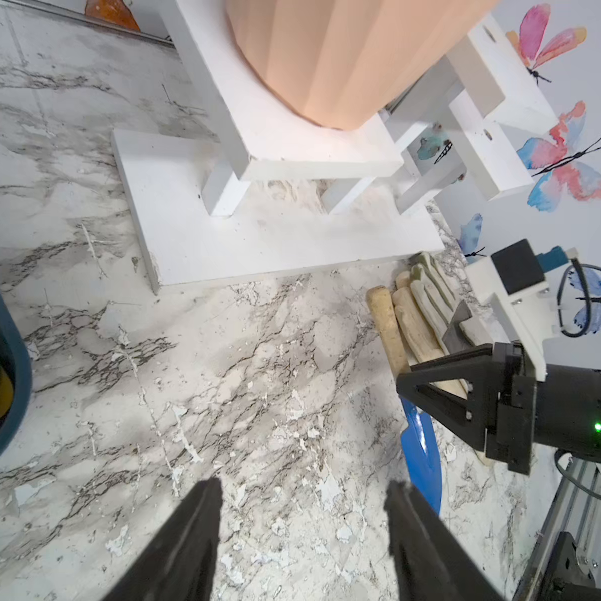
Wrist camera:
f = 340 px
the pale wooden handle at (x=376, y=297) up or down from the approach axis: Down
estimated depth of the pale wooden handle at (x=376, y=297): 16.9 inches
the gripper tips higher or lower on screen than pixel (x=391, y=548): Higher
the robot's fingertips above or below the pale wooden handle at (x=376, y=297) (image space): Below
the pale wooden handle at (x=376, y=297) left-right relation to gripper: Right
